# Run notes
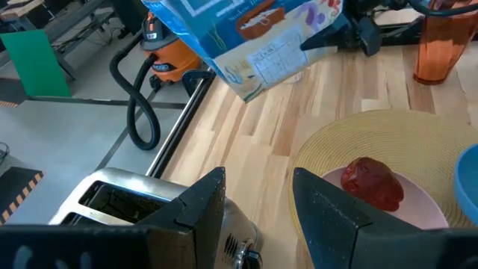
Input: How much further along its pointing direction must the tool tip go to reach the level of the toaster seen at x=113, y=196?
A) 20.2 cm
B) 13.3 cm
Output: A
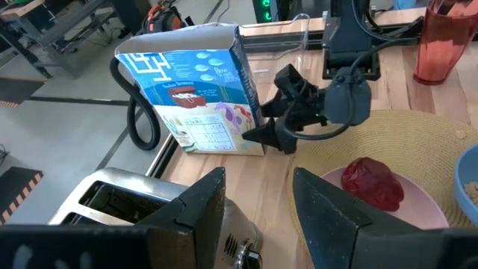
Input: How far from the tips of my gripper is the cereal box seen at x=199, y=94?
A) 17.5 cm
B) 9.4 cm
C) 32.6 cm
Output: C
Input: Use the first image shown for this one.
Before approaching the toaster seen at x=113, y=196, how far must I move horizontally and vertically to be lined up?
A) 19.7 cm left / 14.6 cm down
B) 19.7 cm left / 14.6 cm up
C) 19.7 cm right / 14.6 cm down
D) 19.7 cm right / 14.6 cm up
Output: A
